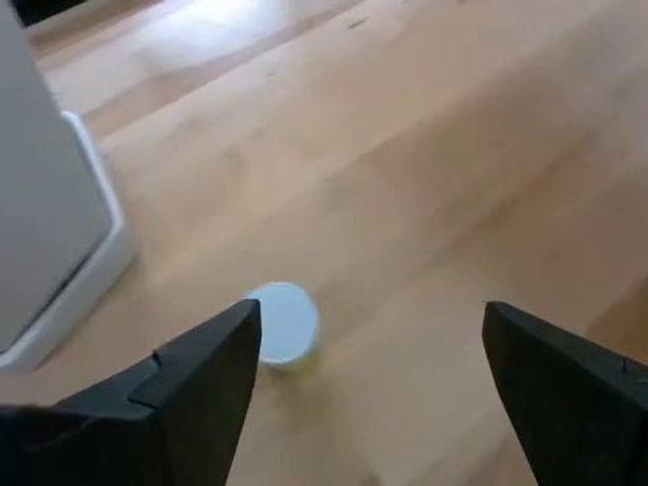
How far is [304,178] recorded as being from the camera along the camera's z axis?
0.23m

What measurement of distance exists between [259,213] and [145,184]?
0.202 feet

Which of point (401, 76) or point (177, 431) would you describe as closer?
point (177, 431)

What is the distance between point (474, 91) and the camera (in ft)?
0.83

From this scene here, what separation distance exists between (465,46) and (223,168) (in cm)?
16.5

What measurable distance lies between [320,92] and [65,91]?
0.14m

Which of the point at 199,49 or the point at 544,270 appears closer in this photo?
the point at 544,270

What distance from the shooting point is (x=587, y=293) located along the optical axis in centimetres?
20.8

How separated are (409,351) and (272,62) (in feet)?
0.59

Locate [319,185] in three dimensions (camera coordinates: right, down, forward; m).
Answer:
(-0.002, -0.030, 0.229)

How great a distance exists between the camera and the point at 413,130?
243 mm

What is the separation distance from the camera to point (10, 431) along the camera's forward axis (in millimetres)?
35

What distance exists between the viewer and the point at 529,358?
0.273 ft

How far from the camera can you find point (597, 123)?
0.806 feet

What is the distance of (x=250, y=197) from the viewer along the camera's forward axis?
22.6 cm

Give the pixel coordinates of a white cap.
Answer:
[281, 324]

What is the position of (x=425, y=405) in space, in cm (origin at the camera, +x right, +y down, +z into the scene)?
(4.5, 7.1, 18.9)

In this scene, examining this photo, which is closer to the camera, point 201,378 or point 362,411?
point 201,378
